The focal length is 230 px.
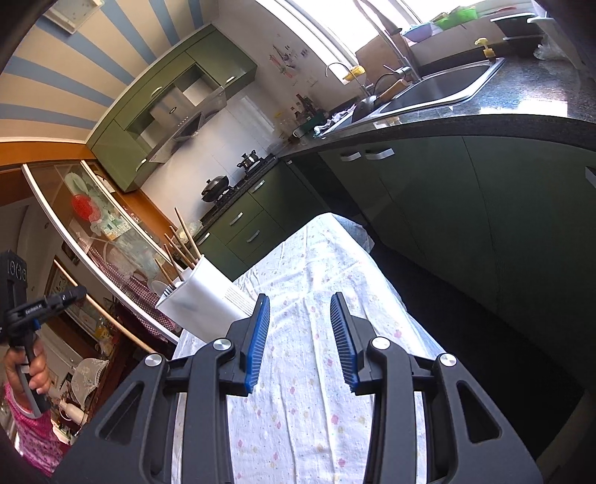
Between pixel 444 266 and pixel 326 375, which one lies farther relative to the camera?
pixel 444 266

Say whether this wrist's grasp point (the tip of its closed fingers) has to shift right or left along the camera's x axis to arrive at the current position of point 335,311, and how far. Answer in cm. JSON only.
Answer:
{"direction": "right", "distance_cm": 1.8}

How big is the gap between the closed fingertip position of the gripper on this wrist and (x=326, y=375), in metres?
0.150

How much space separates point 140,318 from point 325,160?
1.342 metres

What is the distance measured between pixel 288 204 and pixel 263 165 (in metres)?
0.440

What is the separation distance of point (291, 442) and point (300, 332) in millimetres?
160

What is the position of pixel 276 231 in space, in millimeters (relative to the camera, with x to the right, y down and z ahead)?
(-179, -132, 2059)

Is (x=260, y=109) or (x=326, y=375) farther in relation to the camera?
(x=260, y=109)

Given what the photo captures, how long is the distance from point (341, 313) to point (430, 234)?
72.8 cm

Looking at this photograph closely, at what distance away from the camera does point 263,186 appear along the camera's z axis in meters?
1.898

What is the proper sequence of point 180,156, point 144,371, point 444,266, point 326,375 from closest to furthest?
point 144,371
point 326,375
point 444,266
point 180,156

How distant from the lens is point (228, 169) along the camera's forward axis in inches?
89.83

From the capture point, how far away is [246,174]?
2.098 metres

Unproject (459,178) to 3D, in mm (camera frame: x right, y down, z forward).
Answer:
(338, -139, 371)

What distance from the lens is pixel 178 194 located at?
222.6 cm

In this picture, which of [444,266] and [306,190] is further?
[306,190]

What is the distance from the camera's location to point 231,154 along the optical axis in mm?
2243

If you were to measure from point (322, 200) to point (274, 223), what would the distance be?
1.606ft

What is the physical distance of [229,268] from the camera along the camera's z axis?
205.9 centimetres

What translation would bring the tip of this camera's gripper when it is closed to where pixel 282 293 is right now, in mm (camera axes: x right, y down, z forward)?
(-26, 52, 291)

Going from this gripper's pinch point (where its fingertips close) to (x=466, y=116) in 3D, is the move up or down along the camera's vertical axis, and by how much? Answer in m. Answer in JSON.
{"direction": "up", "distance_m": 0.238}

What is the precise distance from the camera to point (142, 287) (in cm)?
126.4

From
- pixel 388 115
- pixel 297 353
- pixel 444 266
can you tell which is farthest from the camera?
pixel 444 266

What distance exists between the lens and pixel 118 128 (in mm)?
1496

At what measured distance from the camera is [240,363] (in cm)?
7.4

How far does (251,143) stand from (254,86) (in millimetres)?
686

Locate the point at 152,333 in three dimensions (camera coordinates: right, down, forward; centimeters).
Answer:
(-105.8, 64.1, 136.5)
